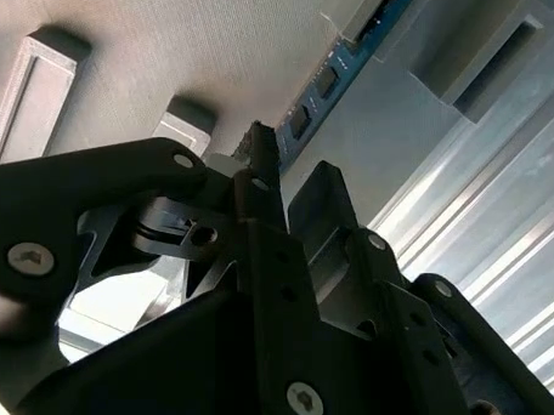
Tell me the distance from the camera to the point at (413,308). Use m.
0.100 meters.

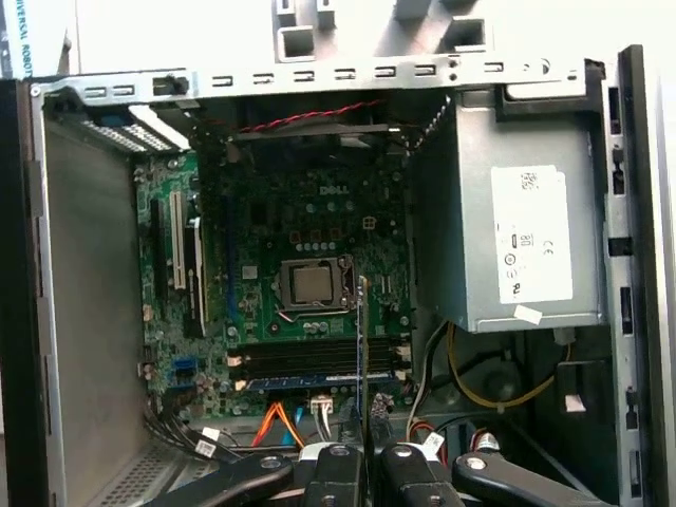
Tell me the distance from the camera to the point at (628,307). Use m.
0.231 meters.

